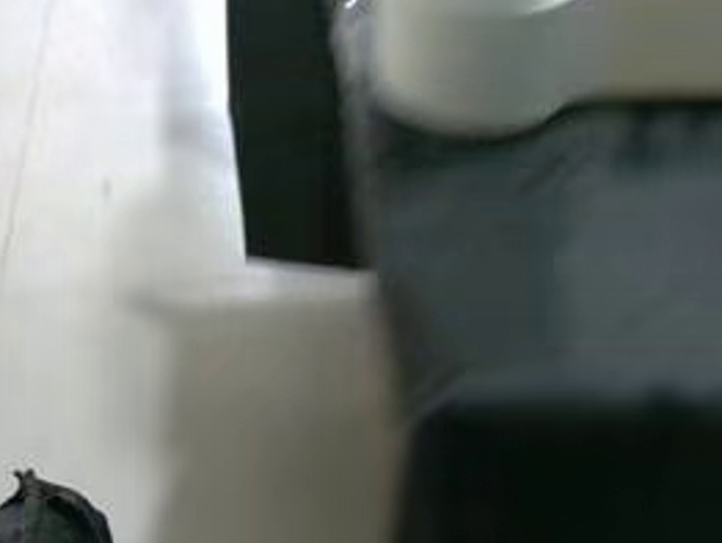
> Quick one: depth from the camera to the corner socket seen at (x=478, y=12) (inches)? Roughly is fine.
About 10 in
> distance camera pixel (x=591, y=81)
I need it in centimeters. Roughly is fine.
About 28 cm
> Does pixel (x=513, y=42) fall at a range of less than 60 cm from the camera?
Yep
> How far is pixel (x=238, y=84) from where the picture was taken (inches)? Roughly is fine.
About 35 in
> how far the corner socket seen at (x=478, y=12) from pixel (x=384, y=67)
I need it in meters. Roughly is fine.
About 0.03 m
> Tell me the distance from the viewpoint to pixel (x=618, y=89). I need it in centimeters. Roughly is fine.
About 29 cm
